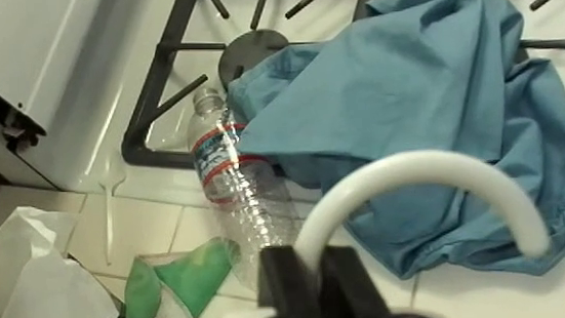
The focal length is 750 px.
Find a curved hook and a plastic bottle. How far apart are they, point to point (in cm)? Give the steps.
Curved hook: at (412, 167), depth: about 17.0 cm
Plastic bottle: at (243, 186), depth: about 64.7 cm
Difference across the image: about 0.8 cm
Depth difference = 64.7 - 17.0 = 47.7 cm
Distance = sqrt(difference across the image^2 + depth difference^2) = sqrt(0.8^2 + 47.7^2) = 47.7 cm
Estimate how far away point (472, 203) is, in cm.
58.7
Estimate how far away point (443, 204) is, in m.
0.58
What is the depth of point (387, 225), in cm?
59.4
